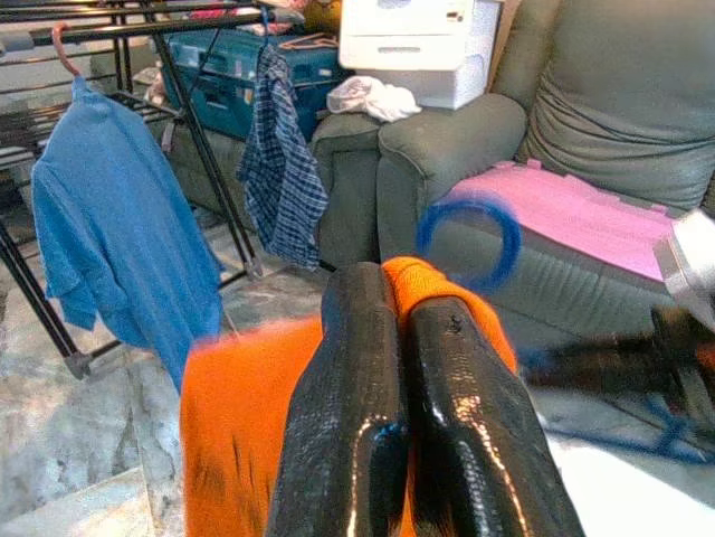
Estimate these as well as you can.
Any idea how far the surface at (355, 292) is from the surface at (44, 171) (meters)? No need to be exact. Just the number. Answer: 0.61
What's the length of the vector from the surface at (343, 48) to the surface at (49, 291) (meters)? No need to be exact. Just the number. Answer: 0.97
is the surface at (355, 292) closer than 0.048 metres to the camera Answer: nope
